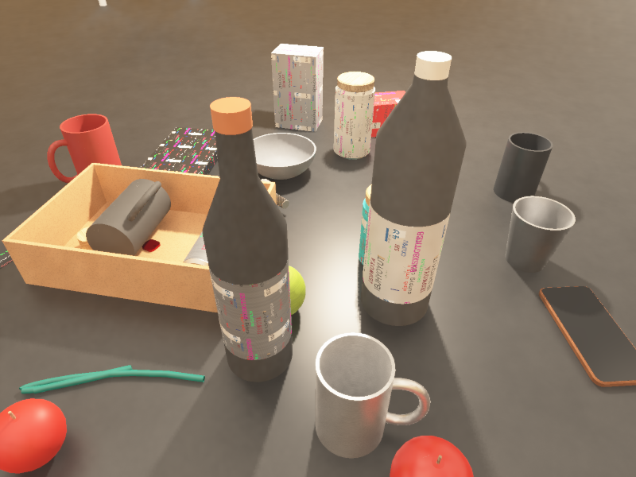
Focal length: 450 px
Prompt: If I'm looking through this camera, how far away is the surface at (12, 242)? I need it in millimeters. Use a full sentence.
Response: The camera's distance to the surface at (12, 242) comes out to 563 mm.

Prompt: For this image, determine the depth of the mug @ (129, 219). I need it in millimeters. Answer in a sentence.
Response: Judging by eye, the mug @ (129, 219) is 609 mm from the camera.

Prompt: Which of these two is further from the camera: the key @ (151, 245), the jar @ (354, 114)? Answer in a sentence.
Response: Given the key @ (151, 245) and the jar @ (354, 114), the farther one from the lens is the jar.

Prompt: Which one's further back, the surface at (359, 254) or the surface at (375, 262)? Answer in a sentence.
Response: Of the surface at (359, 254) and the surface at (375, 262), the camera is farther from the surface at (359, 254).

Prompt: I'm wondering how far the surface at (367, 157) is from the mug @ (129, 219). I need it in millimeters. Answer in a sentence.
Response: In the real scene, the mug @ (129, 219) and the surface at (367, 157) are separated by 473 mm, point to point.

